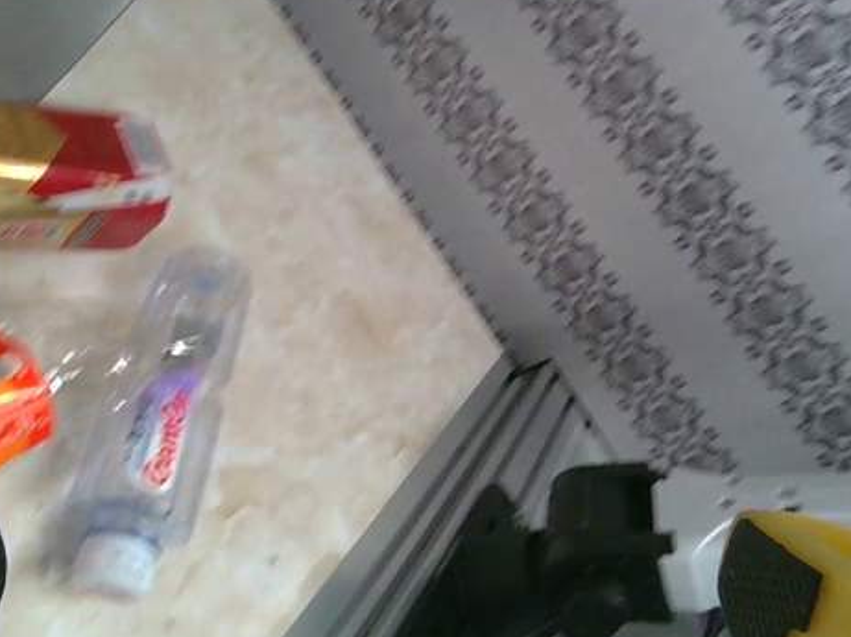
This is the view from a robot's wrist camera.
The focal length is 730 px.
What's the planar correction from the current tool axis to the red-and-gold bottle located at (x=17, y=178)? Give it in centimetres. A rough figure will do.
left 15cm / down 3cm

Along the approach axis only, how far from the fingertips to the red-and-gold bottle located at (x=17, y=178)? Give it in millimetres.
235mm

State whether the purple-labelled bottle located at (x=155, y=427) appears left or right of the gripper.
left

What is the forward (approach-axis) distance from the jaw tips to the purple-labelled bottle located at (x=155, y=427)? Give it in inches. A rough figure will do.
7in

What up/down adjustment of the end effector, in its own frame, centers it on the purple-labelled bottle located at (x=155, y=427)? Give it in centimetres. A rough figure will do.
down 13cm

